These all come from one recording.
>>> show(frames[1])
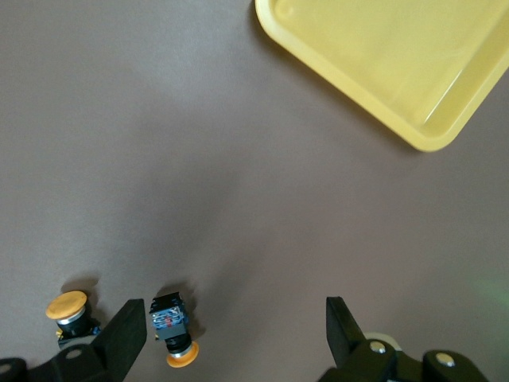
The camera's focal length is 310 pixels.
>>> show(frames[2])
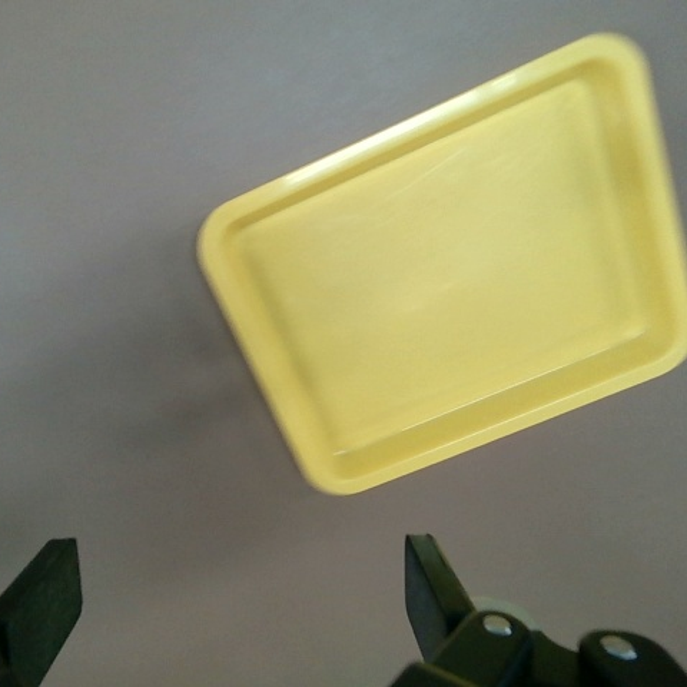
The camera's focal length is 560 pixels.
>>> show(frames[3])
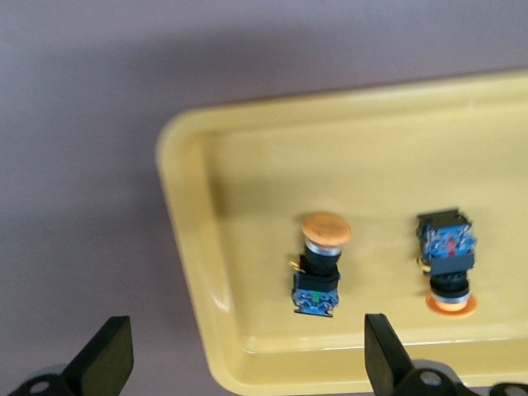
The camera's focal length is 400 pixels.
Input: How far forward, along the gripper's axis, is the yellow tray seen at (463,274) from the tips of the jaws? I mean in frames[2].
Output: 11.4 in
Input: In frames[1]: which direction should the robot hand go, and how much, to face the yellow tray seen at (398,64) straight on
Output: 6.6 in right, then 7.0 in up
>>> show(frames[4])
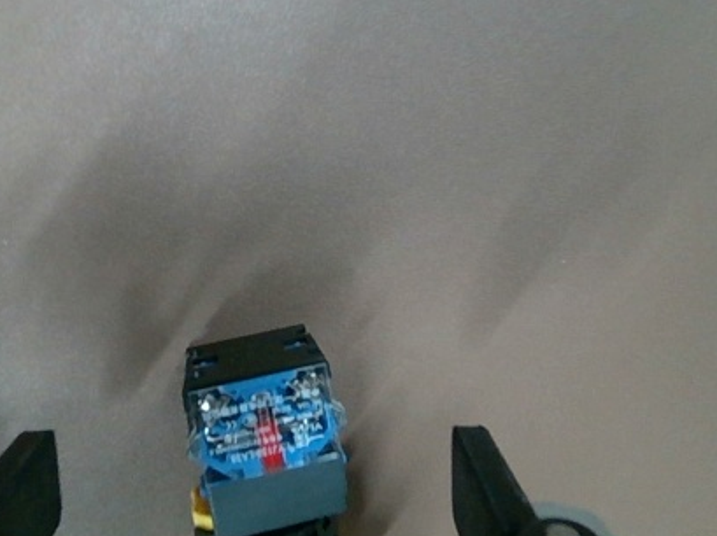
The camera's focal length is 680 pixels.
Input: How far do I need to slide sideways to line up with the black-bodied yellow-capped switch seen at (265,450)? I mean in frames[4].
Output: 0.1 in right
